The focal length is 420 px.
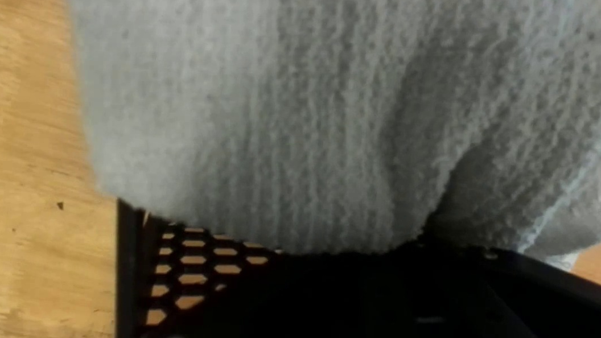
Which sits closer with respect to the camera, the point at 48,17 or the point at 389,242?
the point at 389,242

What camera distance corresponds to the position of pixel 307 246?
4.07 inches

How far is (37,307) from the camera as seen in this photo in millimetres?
242

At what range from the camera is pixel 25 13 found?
0.204m

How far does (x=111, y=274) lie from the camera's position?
0.247 metres

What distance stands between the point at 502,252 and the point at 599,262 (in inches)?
11.10

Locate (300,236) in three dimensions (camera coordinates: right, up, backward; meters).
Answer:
(0.000, -0.016, -0.101)

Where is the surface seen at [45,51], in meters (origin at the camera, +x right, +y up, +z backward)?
(-0.129, 0.060, -0.210)

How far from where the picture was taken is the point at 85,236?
0.782ft

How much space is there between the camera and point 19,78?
0.691ft

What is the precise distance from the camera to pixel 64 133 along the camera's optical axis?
0.222m

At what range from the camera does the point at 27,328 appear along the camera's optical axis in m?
0.244

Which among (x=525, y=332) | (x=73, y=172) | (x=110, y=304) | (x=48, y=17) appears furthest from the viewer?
(x=110, y=304)

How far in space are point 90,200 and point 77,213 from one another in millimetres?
11

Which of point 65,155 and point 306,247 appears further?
point 65,155

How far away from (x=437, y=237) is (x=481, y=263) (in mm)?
13

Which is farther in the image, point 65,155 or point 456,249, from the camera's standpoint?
point 65,155

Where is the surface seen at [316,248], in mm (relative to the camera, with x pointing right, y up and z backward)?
(4, -20, -104)

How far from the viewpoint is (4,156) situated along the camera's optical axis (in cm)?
21.8

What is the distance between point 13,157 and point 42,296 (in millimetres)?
83

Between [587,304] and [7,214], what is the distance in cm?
26.0

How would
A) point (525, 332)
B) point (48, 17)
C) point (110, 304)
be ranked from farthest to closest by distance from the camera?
point (110, 304), point (48, 17), point (525, 332)
